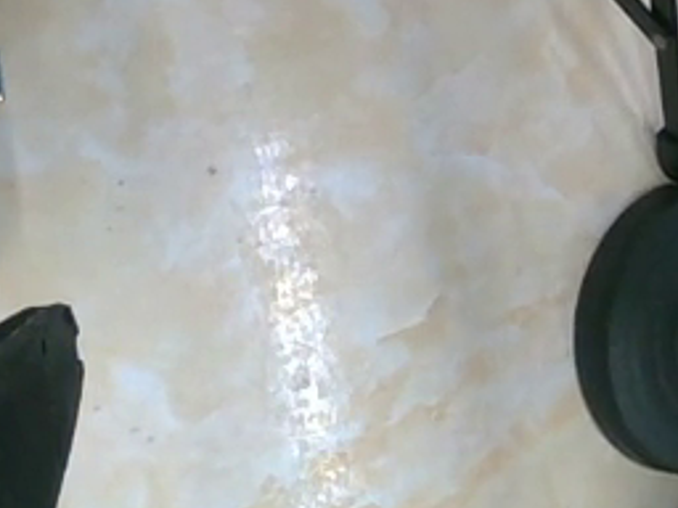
Point column 374, row 64 is how far from point column 41, row 3? [inches]
Answer: 4.1
is the camera less than 8.3 inches away from point column 520, row 488
Answer: No.
depth of point column 186, row 257
[inches]
Answer: 13.4
In three-dimensional space, how far apart are point column 385, row 493 and point column 520, row 488? [inches]
Answer: 2.1
Ranking point column 419, row 358 and point column 41, row 3 by distance from the camera, which comes out farther?
Answer: point column 419, row 358
Is the camera closer to point column 385, row 493 than to point column 48, row 374?
Answer: No.
distance from camera to point column 374, row 64? [inches]
Answer: 14.3
Between point column 419, row 358 and point column 186, row 257, how far is it? [inches]
Answer: 3.5
